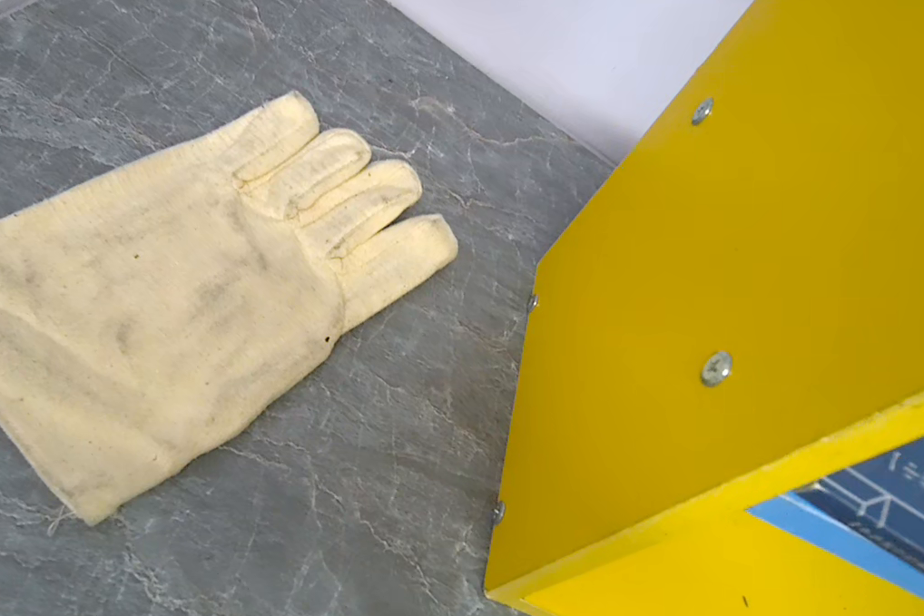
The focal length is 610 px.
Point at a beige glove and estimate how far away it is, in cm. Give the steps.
Location: (164, 306)
Edges: (113, 170), (266, 408)
Apparent size = sqrt((266 - 113)**2 + (408 - 170)**2) = 283 px
Physical size ~ 13.8 cm
Depth = focal length * physical size / apparent size = 610 * 13.8 / 283 = 29.7 cm
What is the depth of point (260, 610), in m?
0.24
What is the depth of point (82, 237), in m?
0.28
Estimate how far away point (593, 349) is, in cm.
26.7
